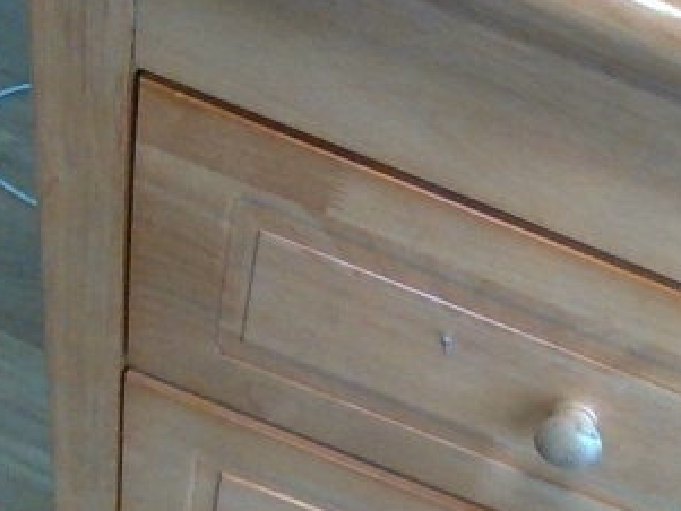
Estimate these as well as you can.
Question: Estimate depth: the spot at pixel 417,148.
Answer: 11.6 inches.

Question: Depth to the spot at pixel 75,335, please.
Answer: 16.1 inches.

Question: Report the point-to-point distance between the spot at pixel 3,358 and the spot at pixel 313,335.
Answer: 18.2 inches.

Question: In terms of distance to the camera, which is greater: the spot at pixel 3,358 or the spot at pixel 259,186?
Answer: The spot at pixel 3,358.

